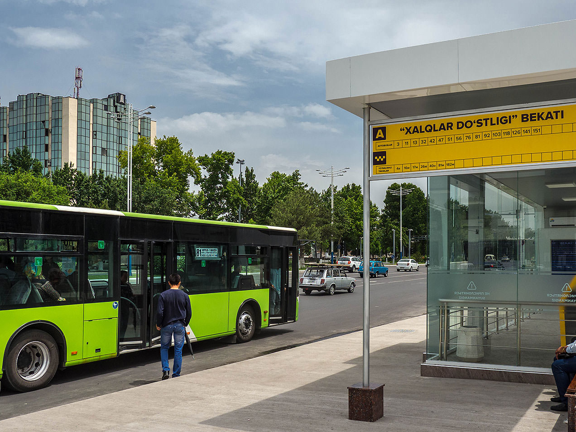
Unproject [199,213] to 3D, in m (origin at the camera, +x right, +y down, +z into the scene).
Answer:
(-9.79, -0.23, 68.07)

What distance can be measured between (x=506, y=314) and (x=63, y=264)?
6.88 metres

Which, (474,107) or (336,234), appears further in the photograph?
(336,234)

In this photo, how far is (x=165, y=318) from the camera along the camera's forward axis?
31.2 feet

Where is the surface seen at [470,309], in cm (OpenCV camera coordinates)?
(289, 147, 947)

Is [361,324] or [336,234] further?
[336,234]

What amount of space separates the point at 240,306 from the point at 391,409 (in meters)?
6.88

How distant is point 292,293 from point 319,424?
8810mm

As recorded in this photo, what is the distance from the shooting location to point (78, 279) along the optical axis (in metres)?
9.79

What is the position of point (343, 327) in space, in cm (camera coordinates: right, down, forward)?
(154, 311, 1688)

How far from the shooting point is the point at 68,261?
9636 millimetres

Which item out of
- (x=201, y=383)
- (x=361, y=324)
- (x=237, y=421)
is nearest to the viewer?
(x=237, y=421)

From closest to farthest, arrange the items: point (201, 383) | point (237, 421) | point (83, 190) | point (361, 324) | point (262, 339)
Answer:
point (237, 421), point (201, 383), point (262, 339), point (361, 324), point (83, 190)

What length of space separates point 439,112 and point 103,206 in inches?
2022

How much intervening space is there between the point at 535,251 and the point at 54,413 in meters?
7.10

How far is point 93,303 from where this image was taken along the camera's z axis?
10.0 metres

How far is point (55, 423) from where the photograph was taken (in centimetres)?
682

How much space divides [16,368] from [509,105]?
7416mm

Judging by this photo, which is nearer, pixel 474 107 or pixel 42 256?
pixel 474 107

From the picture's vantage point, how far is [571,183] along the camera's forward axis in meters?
9.78

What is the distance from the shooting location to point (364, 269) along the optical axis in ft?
21.9

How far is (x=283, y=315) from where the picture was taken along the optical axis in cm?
1512

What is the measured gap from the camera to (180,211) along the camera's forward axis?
60723 mm
